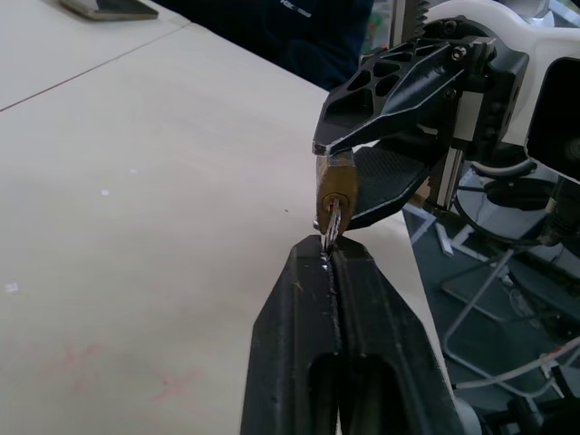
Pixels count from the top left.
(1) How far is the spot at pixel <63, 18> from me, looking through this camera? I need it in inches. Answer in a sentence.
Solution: The spot at pixel <63, 18> sits 16.0 in from the camera.
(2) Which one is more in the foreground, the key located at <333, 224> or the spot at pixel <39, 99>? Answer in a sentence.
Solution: Measured from the camera, the closer of the key located at <333, 224> and the spot at pixel <39, 99> is the key located at <333, 224>.
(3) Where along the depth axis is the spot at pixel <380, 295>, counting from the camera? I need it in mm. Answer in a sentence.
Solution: The distance from the camera to the spot at pixel <380, 295> is 68 mm.
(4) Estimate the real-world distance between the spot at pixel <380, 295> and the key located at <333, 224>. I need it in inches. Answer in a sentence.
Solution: The direct distance between the spot at pixel <380, 295> and the key located at <333, 224> works out to 1.0 in.
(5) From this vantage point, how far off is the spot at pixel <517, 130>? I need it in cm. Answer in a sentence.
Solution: In this image, the depth of the spot at pixel <517, 130> is roughly 15.0 cm.
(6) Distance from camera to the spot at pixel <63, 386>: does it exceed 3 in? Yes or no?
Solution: Yes.
